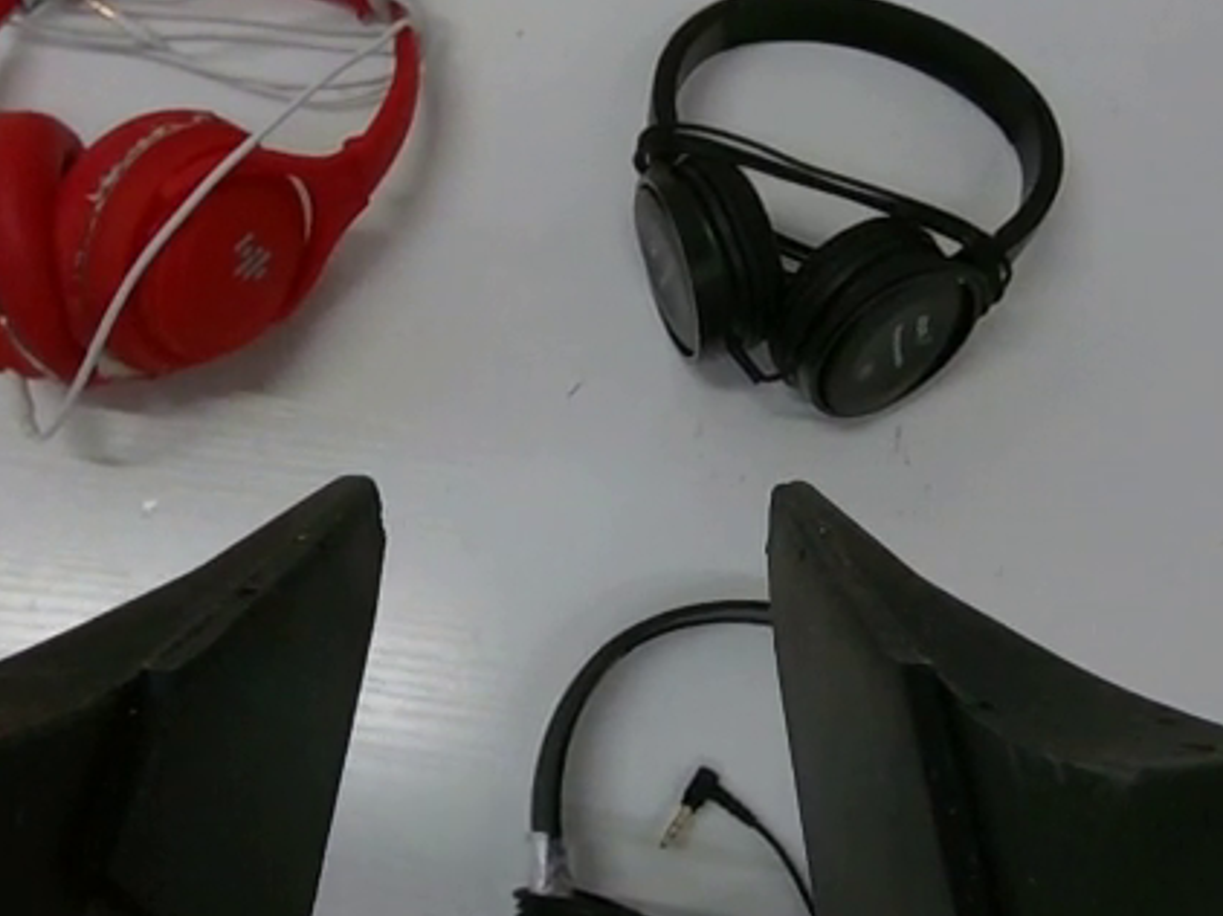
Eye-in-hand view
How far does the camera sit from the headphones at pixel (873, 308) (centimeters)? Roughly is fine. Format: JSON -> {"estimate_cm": 36}
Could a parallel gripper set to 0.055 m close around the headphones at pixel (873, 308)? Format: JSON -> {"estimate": false}
